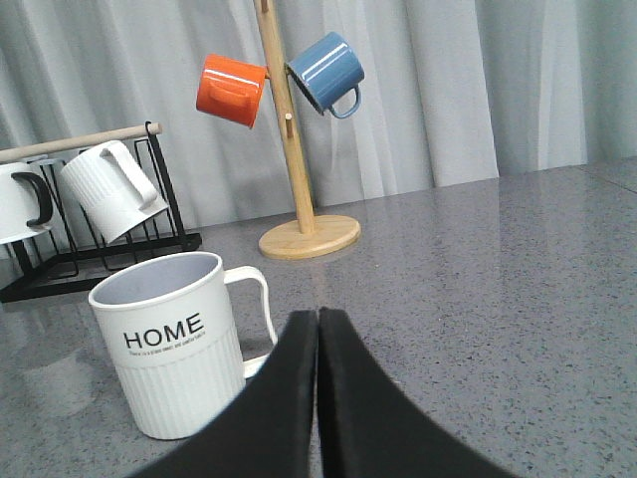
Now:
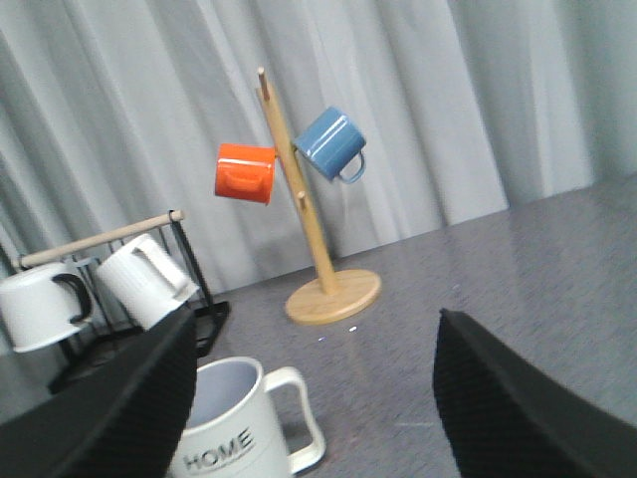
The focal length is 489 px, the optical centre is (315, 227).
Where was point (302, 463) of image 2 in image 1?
[255, 368]
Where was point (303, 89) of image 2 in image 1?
[305, 20]
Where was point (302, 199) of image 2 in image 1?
[289, 122]
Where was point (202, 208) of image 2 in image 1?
[184, 136]
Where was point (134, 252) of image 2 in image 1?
[103, 155]
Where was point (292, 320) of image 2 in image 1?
[264, 253]
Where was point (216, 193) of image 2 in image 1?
[198, 107]
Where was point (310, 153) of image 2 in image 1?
[303, 78]
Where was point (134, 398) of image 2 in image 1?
on the gripper
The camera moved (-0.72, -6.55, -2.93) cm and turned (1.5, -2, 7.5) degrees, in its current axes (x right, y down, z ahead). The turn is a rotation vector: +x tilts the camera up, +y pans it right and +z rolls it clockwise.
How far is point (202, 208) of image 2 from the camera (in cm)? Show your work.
In image 1: (184, 136)
Lens distortion: small
Corrected for the turn = (184, 136) rotated by (-1.5, 2, -7.5) degrees = (193, 166)
Shift in y = 166 - 208 = -42 px
Pixels from centre = 166 - 227 = -61 px
Depth = (focal length · move down - pixels from centre · move ahead) / shift = (489 · (-6.55) - (-61) · (-2.93)) / (-42) = (-3202.95 - 178.73) / (-42) = -3381.68 / (-42) = 80.5 cm
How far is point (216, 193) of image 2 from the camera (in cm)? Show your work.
In image 1: (198, 107)
Lens distortion: small
Corrected for the turn = (198, 107) rotated by (-1.5, 2, -7.5) degrees = (203, 136)
Shift in y = 136 - 193 = -57 px
Pixels from centre = 136 - 227 = -91 px
Depth = (focal length · move down - pixels from centre · move ahead) / shift = (489 · (-6.55) - (-91) · (-2.93)) / (-57) = (-3202.95 - 266.63) / (-57) = -3469.58 / (-57) = 60.9 cm
